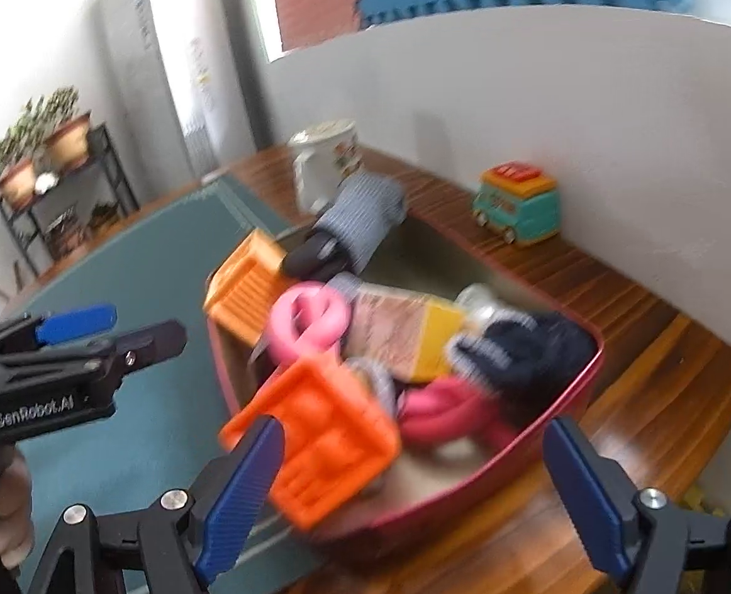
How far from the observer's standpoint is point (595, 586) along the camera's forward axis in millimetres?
120

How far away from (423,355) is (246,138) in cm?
151.8

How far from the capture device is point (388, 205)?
28.4cm

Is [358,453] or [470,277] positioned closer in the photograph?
[358,453]

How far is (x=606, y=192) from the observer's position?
26.5cm

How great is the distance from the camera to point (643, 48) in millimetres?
170

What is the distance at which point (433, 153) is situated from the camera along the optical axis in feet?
1.630

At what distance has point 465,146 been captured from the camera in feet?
1.395

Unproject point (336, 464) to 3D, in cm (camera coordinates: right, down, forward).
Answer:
(-1.2, 6.4, 13.8)

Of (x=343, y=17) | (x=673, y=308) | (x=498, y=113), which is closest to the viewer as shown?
(x=673, y=308)

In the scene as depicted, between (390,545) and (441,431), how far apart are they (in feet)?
0.204

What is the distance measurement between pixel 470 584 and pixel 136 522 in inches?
6.04

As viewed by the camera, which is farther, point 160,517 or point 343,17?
point 343,17

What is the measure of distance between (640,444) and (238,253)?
0.300m

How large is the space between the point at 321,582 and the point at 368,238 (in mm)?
220

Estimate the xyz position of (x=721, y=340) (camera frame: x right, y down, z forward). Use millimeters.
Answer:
(265, 29, 197)

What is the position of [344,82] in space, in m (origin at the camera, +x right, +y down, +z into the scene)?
(-0.051, -0.412, 0.663)

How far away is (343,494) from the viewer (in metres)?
0.136

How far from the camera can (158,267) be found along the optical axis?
0.496m

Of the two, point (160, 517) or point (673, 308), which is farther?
point (673, 308)

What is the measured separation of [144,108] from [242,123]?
435 millimetres

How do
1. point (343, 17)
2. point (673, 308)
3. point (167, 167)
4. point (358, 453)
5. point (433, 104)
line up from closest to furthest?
point (358, 453) < point (673, 308) < point (433, 104) < point (343, 17) < point (167, 167)

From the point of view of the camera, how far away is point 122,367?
0.139 metres
